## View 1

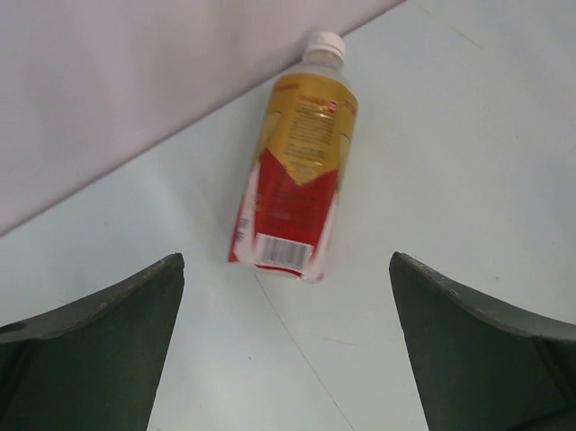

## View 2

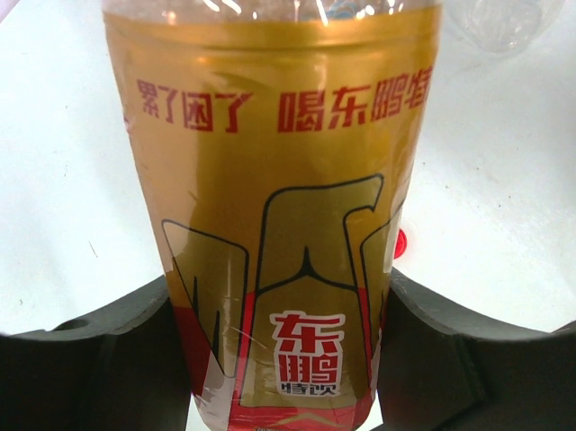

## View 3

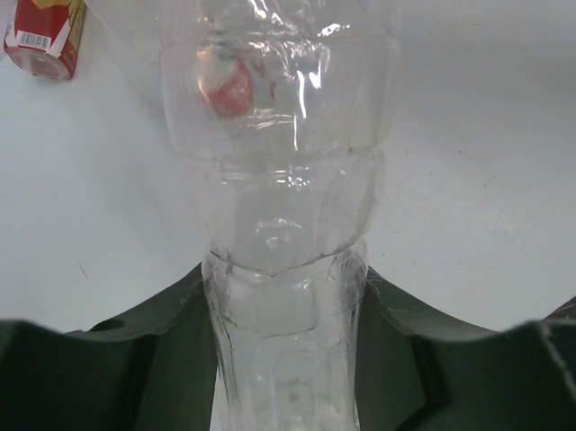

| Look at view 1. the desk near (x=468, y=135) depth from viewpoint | 28.1 centimeters |
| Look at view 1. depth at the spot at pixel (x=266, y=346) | 26.9 centimeters |
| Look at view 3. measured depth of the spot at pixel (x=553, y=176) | 27.0 centimeters |
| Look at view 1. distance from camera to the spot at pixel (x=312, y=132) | 23.5 centimeters |
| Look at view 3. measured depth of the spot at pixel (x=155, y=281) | 38.4 centimeters |
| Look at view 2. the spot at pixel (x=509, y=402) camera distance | 5.4 centimeters |
